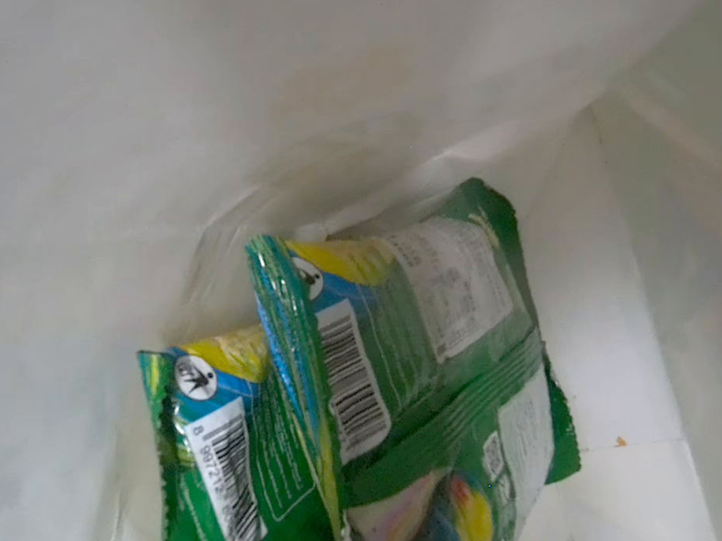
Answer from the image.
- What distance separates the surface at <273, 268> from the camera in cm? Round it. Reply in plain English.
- Roughly 10 centimeters.
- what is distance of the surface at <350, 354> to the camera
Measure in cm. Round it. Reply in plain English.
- It's roughly 11 centimeters from the lens.
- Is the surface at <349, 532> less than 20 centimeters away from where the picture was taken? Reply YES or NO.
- YES
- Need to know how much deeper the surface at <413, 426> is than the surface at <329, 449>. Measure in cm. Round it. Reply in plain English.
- Just about 2 centimeters.
